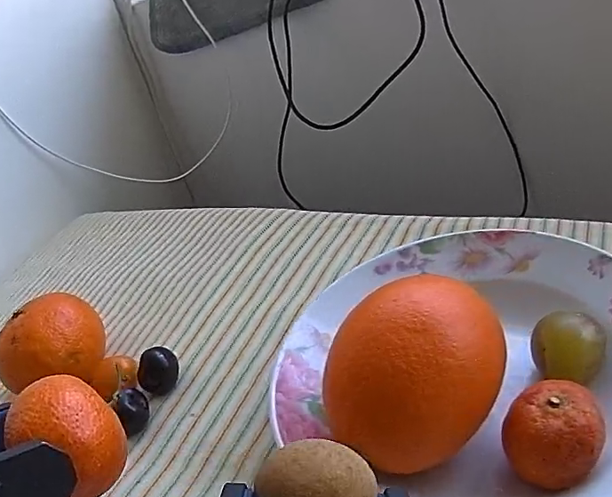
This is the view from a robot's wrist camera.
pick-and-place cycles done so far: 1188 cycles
What is the distance between the camera and the point at (582, 310)? Answer in a sentence.

The range from the camera to the point at (582, 310) is 0.230 m.

Is the point at (207, 35) or the brown fruit at (316, 492) the nearer one? Answer in a sentence.

Comparing how far the point at (207, 35) and the brown fruit at (316, 492) are from the camera, the nearer is the brown fruit at (316, 492).

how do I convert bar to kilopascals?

Multiply the value in bar by 100 to get kilopascals.

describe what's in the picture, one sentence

Several orange fruits and a few dark and green grape-like fruits sit on a striped cloth and a floral white plate, with a brown fruit at the bottom edge and cables hanging against the wall behind.

Which lies at the greater depth: the point at (395, 439) or the point at (213, 242)? Answer in a sentence.

When the point at (395, 439) and the point at (213, 242) are compared by camera distance, the farther is the point at (213, 242).

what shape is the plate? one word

Round

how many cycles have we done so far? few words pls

1188 cycles

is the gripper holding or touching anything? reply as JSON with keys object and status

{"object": "brown roundish fruit, looks like a kiwi", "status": "appears to be between the gripper tips, firm grip not confirmed"}

